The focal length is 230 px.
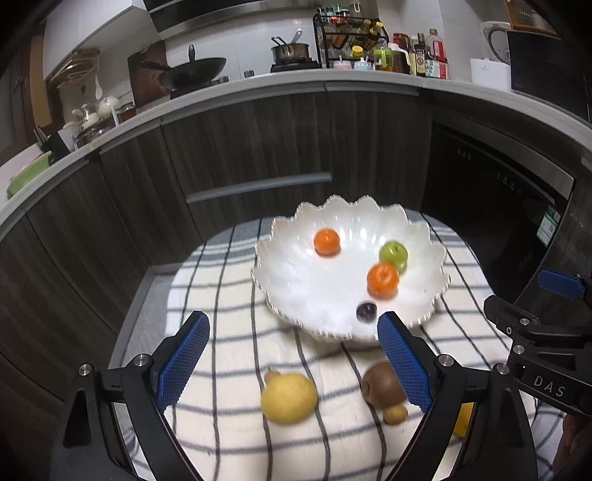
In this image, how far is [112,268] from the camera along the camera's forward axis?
776 mm

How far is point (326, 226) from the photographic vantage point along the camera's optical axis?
41.7 cm

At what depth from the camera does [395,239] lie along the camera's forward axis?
14.75 inches

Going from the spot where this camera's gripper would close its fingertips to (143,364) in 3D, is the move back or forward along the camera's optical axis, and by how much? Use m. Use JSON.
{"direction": "back", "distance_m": 0.068}

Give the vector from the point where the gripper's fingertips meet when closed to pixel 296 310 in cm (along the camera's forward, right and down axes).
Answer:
(17.6, 0.4, 4.6)

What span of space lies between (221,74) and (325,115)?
77.6 cm

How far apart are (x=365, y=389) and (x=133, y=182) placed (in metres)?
1.03

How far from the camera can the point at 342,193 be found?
877 millimetres

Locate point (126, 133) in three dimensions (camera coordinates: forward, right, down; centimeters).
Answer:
(61.5, -64.6, -45.8)

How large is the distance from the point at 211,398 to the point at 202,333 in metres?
0.20

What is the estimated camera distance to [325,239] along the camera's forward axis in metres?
0.38

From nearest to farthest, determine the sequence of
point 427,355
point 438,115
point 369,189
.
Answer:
point 427,355, point 438,115, point 369,189

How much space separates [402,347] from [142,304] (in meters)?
1.24

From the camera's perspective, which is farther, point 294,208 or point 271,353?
point 294,208

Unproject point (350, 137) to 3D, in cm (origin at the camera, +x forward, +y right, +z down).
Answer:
(72.6, 20.5, -40.9)

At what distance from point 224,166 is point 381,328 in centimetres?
81.6

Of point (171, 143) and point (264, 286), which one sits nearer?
point (264, 286)

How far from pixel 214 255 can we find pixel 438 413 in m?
0.46

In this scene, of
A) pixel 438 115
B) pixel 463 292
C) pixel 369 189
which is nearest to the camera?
pixel 463 292

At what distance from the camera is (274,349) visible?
283mm

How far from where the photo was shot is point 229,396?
0.23 metres

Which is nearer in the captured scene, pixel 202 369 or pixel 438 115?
pixel 202 369

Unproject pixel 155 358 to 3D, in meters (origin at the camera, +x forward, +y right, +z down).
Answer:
(0.067, -0.052, 0.040)

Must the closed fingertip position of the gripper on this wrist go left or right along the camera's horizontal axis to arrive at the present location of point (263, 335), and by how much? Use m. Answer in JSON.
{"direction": "left", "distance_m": 0.042}

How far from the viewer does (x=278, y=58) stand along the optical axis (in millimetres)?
703

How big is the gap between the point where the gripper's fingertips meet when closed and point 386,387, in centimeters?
14.9

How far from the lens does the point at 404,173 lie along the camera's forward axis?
81.8 cm
